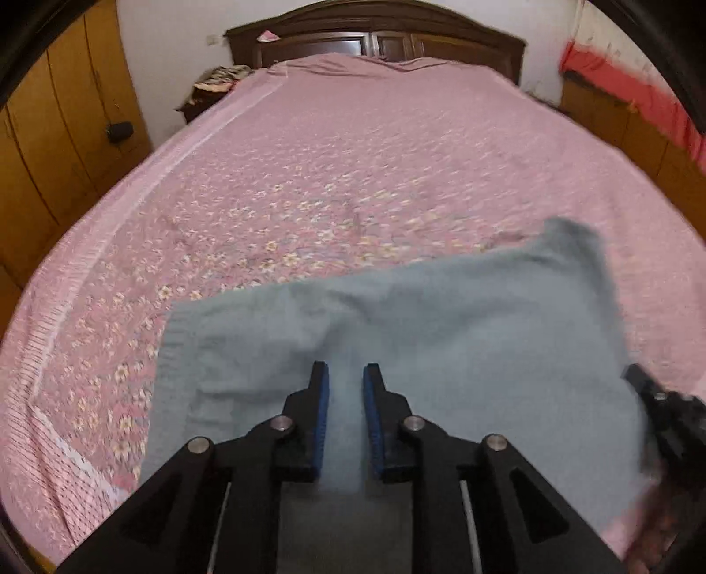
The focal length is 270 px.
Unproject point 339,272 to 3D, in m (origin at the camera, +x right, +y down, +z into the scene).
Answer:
(-0.003, -0.017, 0.178)

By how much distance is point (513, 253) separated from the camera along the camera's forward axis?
6.87 inches

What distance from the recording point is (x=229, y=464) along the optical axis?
2.41 inches

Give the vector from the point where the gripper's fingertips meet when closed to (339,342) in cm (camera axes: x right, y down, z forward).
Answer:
(-0.2, -1.2, 1.3)

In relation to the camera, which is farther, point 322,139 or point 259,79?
point 259,79

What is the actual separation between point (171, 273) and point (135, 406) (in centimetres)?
12.1

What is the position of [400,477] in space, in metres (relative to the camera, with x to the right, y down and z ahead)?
(0.017, 0.053, 0.067)

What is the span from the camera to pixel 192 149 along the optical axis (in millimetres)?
439

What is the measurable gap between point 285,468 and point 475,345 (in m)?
0.115

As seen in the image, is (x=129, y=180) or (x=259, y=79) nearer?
(x=129, y=180)

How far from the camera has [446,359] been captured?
5.25 inches

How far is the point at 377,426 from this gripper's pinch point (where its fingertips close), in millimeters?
48

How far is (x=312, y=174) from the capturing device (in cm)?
27.9

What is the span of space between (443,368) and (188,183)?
393 mm

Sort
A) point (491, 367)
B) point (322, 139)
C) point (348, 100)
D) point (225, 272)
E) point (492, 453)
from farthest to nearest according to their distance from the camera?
1. point (348, 100)
2. point (322, 139)
3. point (225, 272)
4. point (491, 367)
5. point (492, 453)

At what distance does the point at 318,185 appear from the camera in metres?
0.260

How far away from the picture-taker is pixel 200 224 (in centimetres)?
24.8

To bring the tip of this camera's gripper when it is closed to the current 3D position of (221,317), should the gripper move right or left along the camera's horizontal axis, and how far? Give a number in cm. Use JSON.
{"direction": "left", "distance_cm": 7.9}

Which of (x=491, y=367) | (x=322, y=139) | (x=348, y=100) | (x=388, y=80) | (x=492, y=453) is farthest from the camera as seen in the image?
(x=388, y=80)

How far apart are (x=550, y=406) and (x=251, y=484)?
147 millimetres

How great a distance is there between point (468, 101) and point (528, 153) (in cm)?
42.4

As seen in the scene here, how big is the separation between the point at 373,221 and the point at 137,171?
0.593 m

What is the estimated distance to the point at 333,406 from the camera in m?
0.123

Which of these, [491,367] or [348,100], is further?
[348,100]

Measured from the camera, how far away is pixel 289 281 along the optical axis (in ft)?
0.580

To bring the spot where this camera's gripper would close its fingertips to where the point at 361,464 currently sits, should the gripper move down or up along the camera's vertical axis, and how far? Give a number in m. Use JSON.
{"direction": "down", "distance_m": 0.039}

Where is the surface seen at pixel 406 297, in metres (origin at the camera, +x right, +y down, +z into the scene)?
(0.037, -0.001, 0.158)
